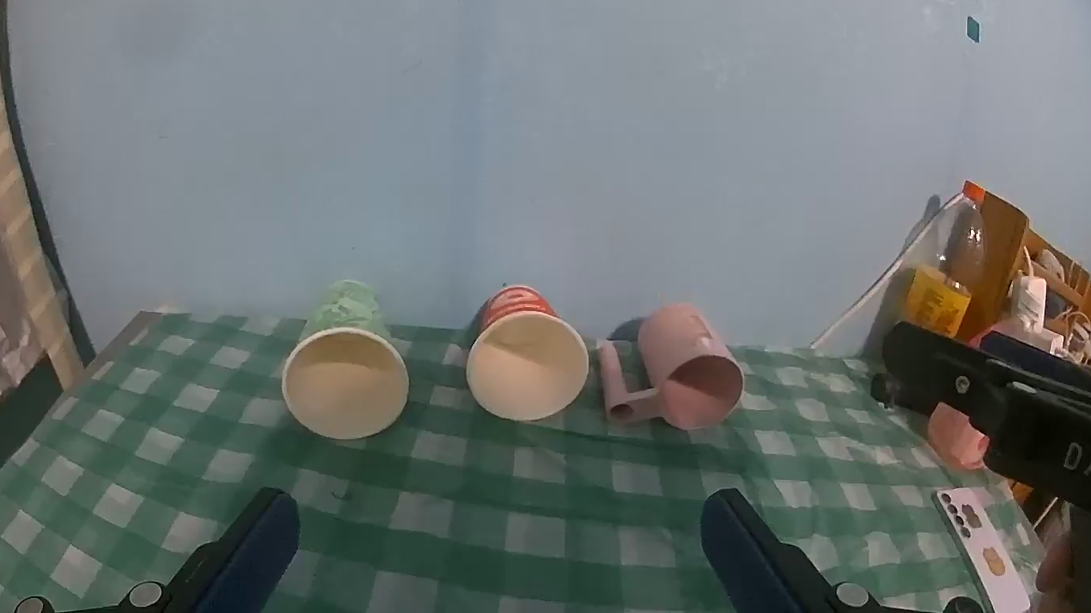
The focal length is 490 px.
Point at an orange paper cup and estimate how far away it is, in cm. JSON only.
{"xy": [529, 360], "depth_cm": 39.5}
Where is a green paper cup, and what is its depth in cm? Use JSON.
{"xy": [344, 377], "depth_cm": 35.0}
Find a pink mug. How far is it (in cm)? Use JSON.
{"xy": [696, 377], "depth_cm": 38.9}
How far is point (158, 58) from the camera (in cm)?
31.0
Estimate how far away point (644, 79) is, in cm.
34.9
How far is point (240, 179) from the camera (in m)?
0.386
